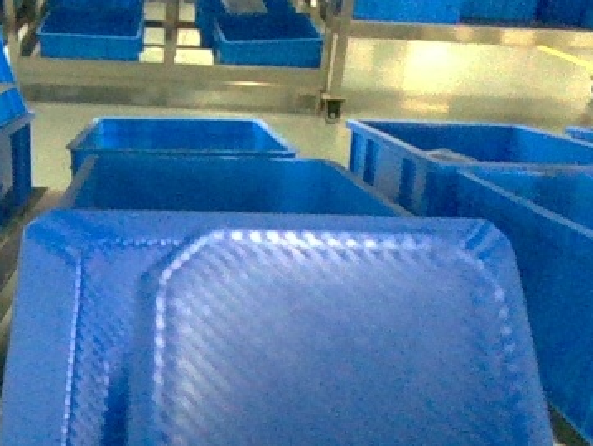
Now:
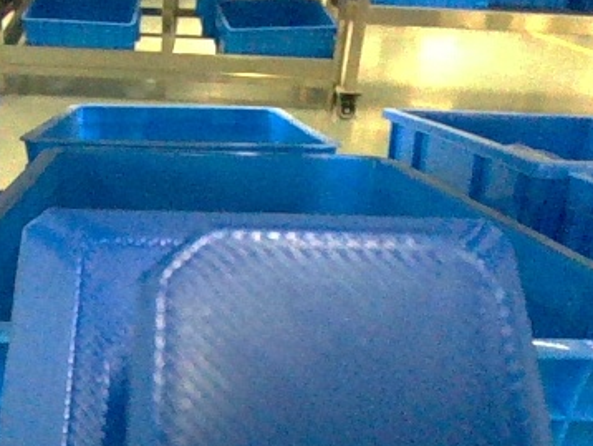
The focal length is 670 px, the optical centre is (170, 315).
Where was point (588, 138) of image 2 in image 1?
[511, 143]
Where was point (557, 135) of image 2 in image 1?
[483, 141]
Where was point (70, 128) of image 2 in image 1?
[95, 137]
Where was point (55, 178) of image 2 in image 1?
[95, 180]
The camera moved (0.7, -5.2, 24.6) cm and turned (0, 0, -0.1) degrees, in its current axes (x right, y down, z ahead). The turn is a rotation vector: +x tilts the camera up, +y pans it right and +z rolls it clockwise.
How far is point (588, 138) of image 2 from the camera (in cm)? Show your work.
Match in image 1: (511, 143)
Lens distortion: small
Without the rotation = (511, 143) rotated by (0, 0, 0.1) degrees = (511, 144)
Shift in x = 511 - 588 = -77 px
Pixels from centre = 511 - 170 = 341 px
Depth = (focal length × move right - pixels from centre × move ahead) / shift = (670 × 0.7 - 341 × 24.6) / (-77) = (469 - 8388.6) / (-77) = -7919.6 / (-77) = 102.9 cm
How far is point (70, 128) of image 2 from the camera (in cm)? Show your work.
Match in image 1: (95, 137)
Lens distortion: small
Without the rotation = (95, 137) rotated by (0, 0, 0.1) degrees = (95, 137)
Shift in x = 95 - 70 = 25 px
Pixels from centre = 95 - 170 = -75 px
Depth = (focal length × move right - pixels from centre × move ahead) / shift = (670 × 0.7 - (-75) × 24.6) / 25 = (469 - (-1845)) / 25 = 2314 / 25 = 92.6 cm
